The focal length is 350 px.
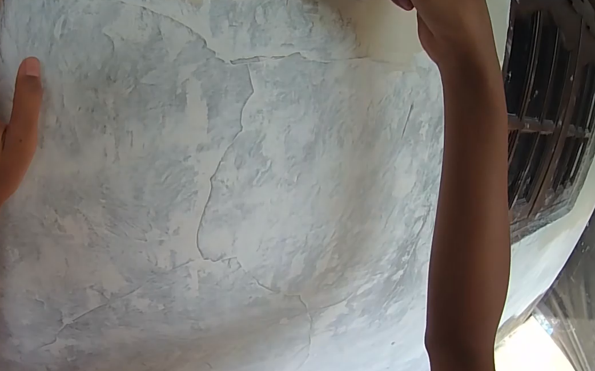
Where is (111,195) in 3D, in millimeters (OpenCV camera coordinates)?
(-149, 6, 256)

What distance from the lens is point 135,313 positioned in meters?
0.331

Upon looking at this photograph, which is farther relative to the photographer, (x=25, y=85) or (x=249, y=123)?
(x=249, y=123)

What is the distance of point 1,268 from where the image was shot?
22.6 centimetres

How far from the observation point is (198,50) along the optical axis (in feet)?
0.776

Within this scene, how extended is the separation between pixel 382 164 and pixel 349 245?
0.114 m

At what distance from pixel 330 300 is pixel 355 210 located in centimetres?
15.5

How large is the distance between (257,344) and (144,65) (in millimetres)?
411

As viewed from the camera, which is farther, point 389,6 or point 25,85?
point 389,6

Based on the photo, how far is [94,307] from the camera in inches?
11.76

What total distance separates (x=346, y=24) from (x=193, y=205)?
0.697 feet

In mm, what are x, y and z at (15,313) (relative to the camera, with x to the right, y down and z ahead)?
(-282, 130, 254)

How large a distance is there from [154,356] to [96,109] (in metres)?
0.330

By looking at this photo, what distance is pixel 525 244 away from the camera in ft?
2.968

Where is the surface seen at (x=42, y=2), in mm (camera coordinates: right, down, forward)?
(-153, -128, 161)

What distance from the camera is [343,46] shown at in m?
0.295

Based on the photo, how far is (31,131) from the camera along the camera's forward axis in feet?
0.547

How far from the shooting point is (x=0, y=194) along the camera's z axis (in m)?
0.168

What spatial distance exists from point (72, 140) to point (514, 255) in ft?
3.602

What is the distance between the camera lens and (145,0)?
19.9 cm
